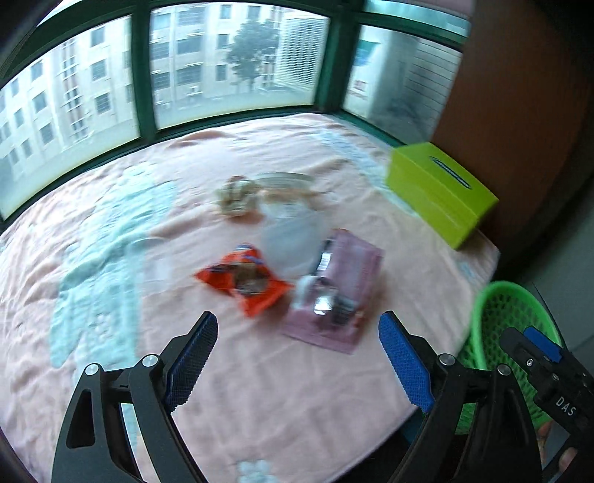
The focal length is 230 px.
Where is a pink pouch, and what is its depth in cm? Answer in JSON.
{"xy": [325, 315], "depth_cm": 22.1}
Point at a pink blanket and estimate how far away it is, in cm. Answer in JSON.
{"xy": [277, 399], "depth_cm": 18.3}
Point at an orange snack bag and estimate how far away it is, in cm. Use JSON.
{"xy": [242, 274], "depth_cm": 23.5}
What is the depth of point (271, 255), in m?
0.262
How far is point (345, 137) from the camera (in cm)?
58.6
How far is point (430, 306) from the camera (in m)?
0.265
